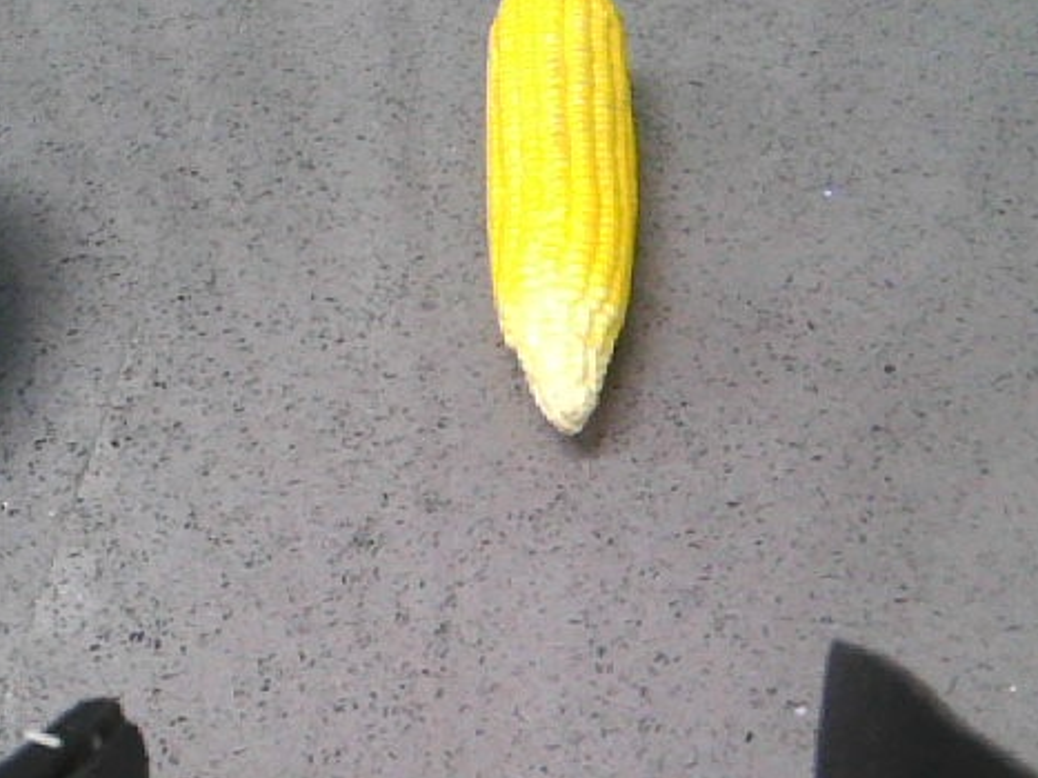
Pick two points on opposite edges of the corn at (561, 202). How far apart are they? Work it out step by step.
Physical size ≈ 4.5 cm
Endpoints: (487, 202), (636, 202)
Size in pixels = 636 − 487 = 149 px
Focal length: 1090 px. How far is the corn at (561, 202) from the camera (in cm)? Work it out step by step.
Distance = focal length × physical size / size in pixels = 1090 × 4.5 / 149 = 32.9 cm
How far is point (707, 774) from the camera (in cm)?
26.3
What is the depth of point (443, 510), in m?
0.309
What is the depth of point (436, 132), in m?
0.408
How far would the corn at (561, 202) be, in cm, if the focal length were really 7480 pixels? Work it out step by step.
Distance = focal length × physical size / size in pixels = 7480 × 4.5 / 149 = 225.9 cm
